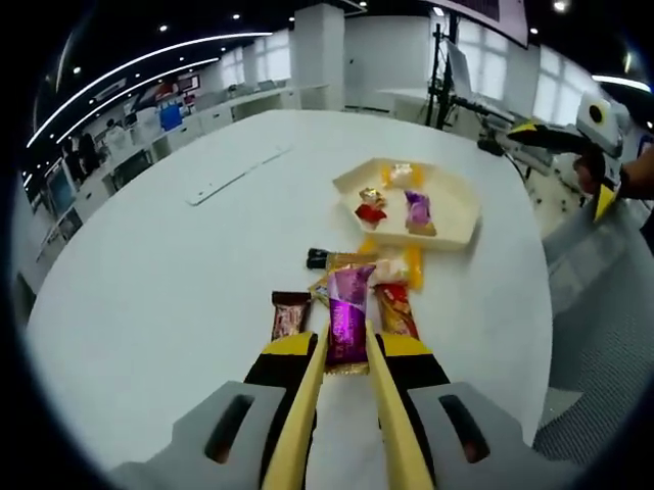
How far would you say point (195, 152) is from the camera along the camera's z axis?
0.589m

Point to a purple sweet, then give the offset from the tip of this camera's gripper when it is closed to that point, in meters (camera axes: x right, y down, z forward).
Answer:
(417, 210), offset (0.097, -0.090, 0.137)

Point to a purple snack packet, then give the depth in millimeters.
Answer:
(348, 311), 134 millimeters

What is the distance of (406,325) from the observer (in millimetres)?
170

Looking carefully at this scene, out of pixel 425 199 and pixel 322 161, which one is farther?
pixel 322 161

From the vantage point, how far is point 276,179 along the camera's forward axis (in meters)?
0.380

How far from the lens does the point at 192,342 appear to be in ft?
0.531

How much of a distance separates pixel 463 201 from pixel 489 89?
4505 millimetres

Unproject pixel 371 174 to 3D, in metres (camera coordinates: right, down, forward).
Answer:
(0.049, -0.116, 0.354)

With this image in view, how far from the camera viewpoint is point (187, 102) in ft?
10.200

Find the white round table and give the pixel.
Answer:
(152,276)

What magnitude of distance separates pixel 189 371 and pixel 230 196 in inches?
11.70

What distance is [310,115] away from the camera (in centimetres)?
79.7

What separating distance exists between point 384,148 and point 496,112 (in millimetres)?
515

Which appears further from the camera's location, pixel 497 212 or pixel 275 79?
pixel 275 79

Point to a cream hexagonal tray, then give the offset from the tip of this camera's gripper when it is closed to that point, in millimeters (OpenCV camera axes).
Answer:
(454, 230), offset (153, -67, 141)

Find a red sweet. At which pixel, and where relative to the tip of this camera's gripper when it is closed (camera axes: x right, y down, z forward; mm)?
[371, 213], offset (38, -86, 143)

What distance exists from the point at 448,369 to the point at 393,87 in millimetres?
4787

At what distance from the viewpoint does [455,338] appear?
16.8 centimetres

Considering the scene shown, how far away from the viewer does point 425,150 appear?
49.1cm

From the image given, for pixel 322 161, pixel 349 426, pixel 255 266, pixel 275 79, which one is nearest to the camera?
pixel 349 426

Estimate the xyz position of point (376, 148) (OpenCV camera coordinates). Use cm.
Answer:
(8.1, -22.6, 48.4)
